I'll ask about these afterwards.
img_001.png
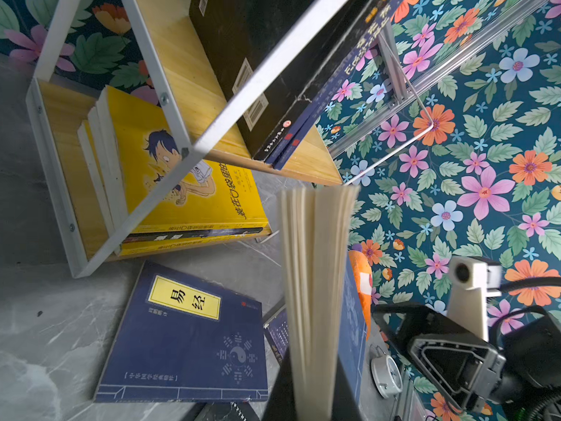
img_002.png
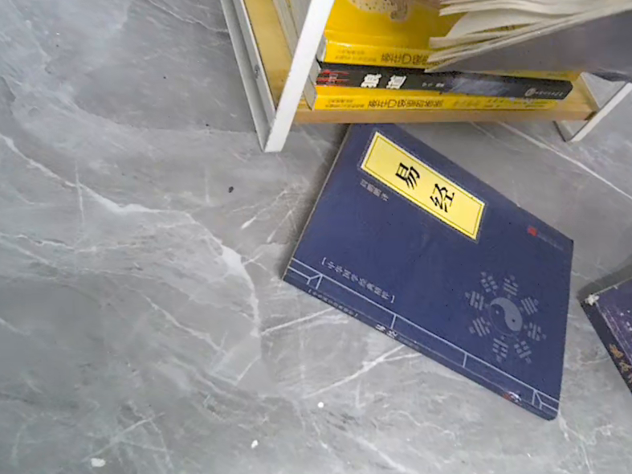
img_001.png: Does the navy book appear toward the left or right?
left

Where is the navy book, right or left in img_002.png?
right

